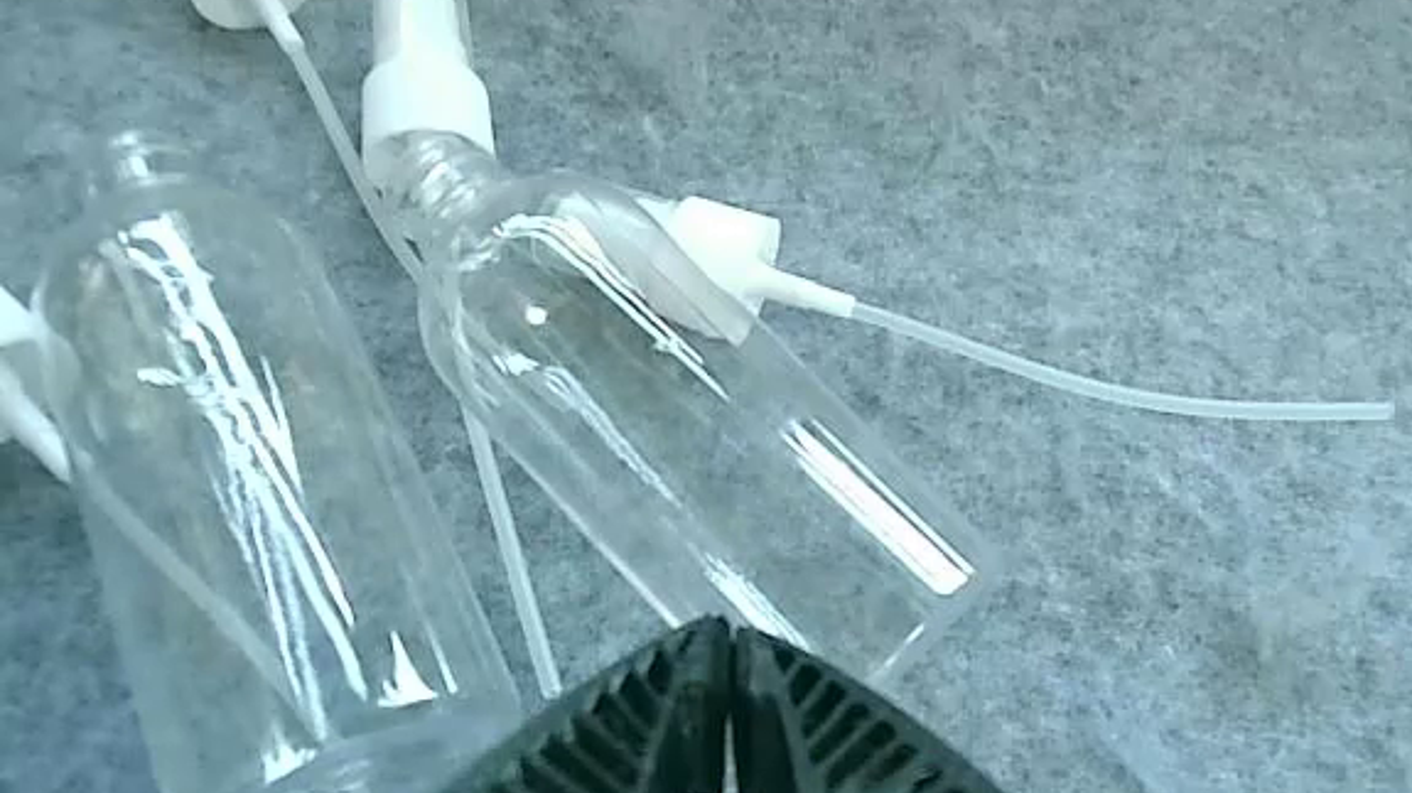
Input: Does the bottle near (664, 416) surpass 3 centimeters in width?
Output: Yep.
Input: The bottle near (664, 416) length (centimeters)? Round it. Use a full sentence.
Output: At its longest, the bottle near (664, 416) measures roughly 12 centimeters.
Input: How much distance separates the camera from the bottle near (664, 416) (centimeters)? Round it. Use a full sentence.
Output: The bottle near (664, 416) lies at roughly 19 centimeters from the camera.
